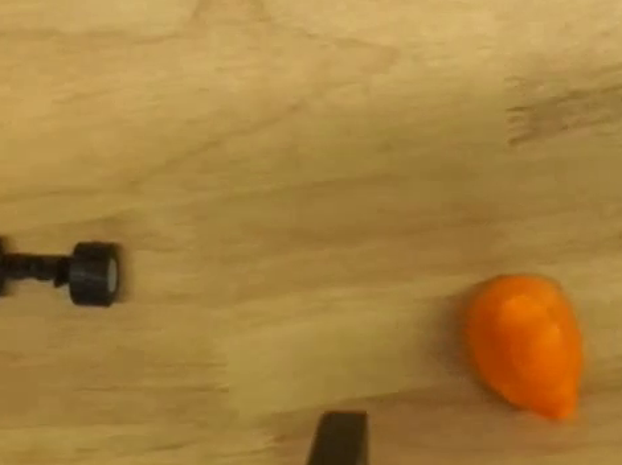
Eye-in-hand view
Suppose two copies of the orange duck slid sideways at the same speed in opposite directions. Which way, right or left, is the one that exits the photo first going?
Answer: right
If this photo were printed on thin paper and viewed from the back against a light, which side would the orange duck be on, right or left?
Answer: left
